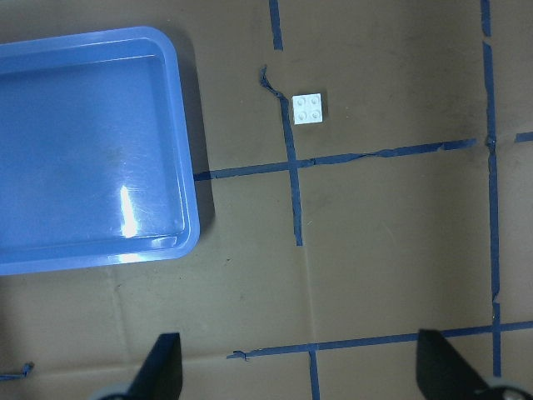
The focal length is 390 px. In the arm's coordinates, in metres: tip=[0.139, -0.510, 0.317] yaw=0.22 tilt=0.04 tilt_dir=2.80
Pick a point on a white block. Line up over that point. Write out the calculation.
White block: pixel (306, 106)
Where the gripper would land: (286, 222)
Gap right in the picture ≈ 0.024 m
Gap up in the picture ≈ 0.137 m
Picture right, in the arm's axes = (cos(yaw), sin(yaw)) = (cos(0.22), sin(0.22)) = (0.976, 0.218)
Picture up, in the arm's axes = (-sin(yaw), cos(yaw)) = (-0.218, 0.976)
Move = gap right · picture right + gap up · picture up = 0.024 · (0.976, 0.218) + 0.137 · (-0.218, 0.976) = (-0.006, 0.139) m
Target = tip + move = (0.139, -0.510) + (-0.006, 0.139) = (0.133, -0.371) m
Distance to move = √((-0.006)² + 0.139²) = 0.139 m
Lined up already (within 0.02 m)? 0.139 ≥ 0.02, so no
